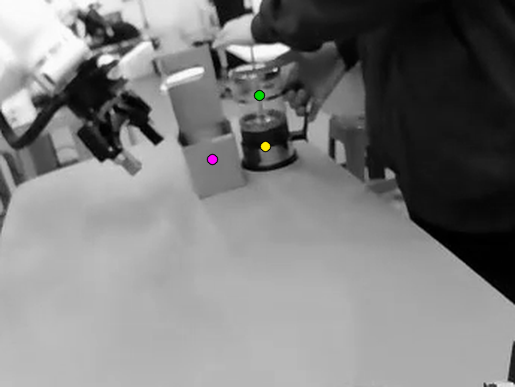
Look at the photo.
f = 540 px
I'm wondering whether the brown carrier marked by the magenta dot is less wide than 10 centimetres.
Yes
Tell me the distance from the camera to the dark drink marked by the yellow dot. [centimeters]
90.7
